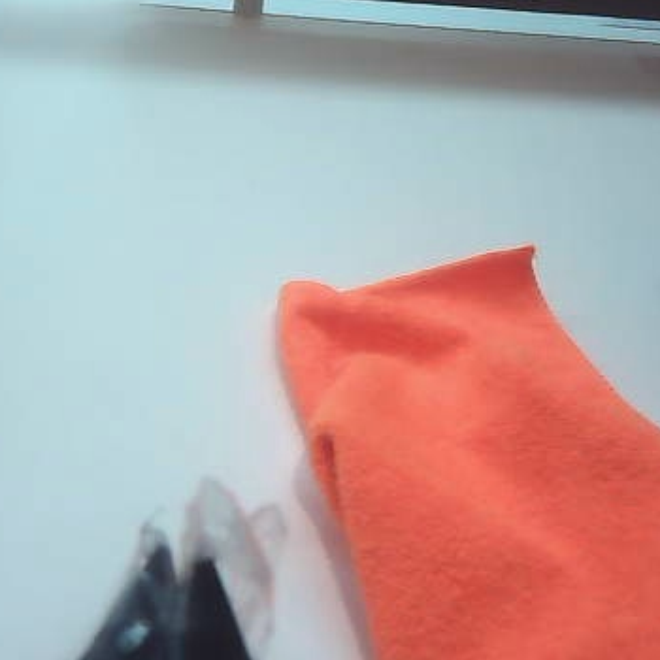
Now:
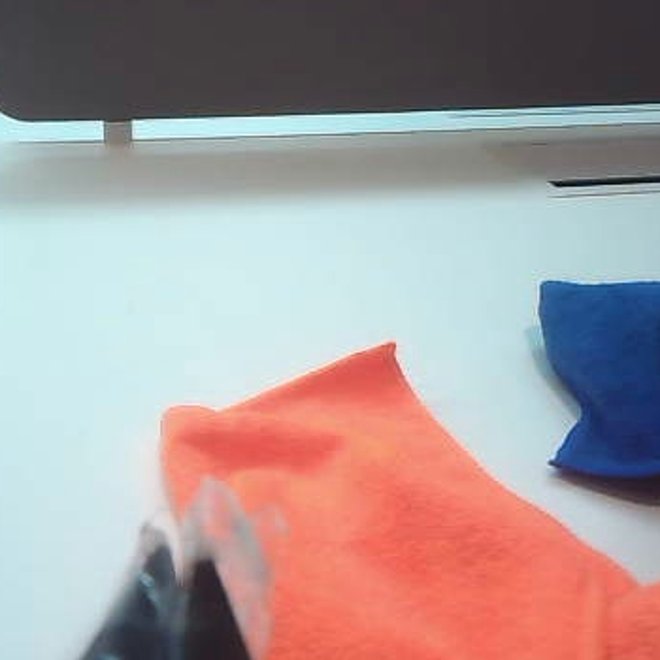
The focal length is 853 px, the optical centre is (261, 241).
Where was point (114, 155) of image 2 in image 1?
[242, 27]
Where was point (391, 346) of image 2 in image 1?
[529, 249]
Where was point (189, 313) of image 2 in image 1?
[310, 193]
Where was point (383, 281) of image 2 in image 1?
[518, 186]
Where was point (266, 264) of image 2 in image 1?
[394, 154]
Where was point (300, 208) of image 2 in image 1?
[433, 102]
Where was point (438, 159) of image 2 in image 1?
[587, 68]
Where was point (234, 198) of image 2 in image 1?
[364, 84]
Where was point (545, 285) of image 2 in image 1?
out of view
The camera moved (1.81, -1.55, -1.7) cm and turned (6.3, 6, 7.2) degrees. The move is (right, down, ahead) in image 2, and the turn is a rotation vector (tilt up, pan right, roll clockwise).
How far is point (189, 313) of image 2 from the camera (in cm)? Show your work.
Match in image 1: (310, 193)
Lens distortion: small
Corrected for the turn = (310, 193) rotated by (-6.3, -6, -7.2) degrees = (220, 287)
Parallax in x = 220 - 189 = 31 px
Pixels from centre = 220 - 261 = -41 px
Depth = (focal length · move right - pixels from centre · move ahead) / parallax = (853 · 1.81 - (-41) · (-1.7)) / 31 = (1543.93 - 69.7) / 31 = 1474.23 / 31 = 47.6 cm
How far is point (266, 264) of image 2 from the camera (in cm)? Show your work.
Match in image 1: (394, 154)
Lens distortion: small
Corrected for the turn = (394, 154) rotated by (-6.3, -6, -7.2) degrees = (297, 238)
Parallax in x = 297 - 266 = 31 px
Pixels from centre = 297 - 261 = 36 px
Depth = (focal length · move right - pixels from centre · move ahead) / parallax = (853 · 1.81 - 36 · (-1.7)) / 31 = (1543.93 - (-61.2)) / 31 = 1605.13 / 31 = 51.8 cm
